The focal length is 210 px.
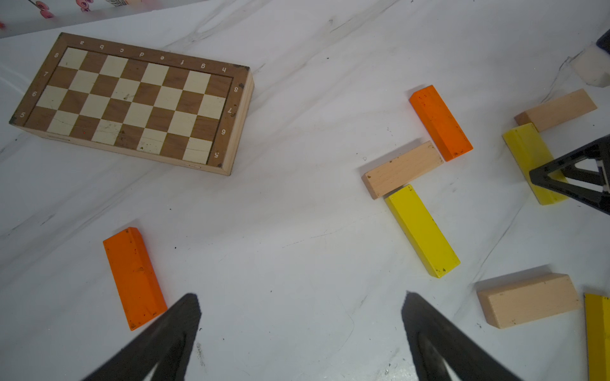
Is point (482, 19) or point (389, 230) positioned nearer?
point (389, 230)

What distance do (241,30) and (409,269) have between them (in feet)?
1.186

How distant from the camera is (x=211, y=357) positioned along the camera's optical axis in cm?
20.7

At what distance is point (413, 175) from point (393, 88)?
118 millimetres

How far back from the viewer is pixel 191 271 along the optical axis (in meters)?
0.225

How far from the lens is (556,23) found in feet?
1.018

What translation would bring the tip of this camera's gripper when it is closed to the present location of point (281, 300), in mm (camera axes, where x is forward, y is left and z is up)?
(125, 22, -60)

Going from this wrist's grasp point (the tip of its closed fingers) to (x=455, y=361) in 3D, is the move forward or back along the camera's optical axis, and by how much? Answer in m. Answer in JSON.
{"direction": "back", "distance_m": 0.030}

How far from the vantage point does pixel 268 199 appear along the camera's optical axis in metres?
0.245

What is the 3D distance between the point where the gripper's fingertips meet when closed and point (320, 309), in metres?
0.142

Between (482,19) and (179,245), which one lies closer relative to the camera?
(179,245)

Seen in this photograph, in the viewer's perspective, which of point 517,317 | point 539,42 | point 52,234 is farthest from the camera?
point 539,42

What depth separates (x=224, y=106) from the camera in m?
0.239

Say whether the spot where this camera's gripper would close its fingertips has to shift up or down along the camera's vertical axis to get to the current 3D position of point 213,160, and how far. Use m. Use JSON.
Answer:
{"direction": "up", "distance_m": 0.075}

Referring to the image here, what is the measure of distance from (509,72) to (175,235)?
0.465 metres

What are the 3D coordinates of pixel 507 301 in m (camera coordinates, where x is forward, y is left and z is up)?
(0.209, -0.200, -0.106)

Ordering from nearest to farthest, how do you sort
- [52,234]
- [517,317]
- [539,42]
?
[517,317], [52,234], [539,42]

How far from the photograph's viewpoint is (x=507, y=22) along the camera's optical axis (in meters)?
0.311

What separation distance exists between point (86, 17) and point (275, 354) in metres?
0.519

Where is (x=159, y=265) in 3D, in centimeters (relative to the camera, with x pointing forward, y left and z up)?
(22.6, 15.1, -7.9)

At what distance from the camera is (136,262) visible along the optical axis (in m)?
0.213

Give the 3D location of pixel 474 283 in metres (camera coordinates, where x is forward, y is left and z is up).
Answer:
(0.226, -0.182, -0.097)

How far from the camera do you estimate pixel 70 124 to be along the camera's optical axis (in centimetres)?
23.2

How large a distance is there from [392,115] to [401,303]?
8.06 inches

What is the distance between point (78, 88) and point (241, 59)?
18.8cm

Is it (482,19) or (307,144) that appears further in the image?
(482,19)

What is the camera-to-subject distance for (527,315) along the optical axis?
0.678 ft
